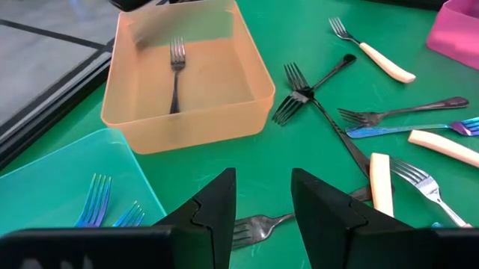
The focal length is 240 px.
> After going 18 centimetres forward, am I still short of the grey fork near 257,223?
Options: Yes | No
No
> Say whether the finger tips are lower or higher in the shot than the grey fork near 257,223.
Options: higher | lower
higher
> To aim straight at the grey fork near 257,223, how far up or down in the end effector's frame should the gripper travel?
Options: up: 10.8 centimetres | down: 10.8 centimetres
down: 10.8 centimetres
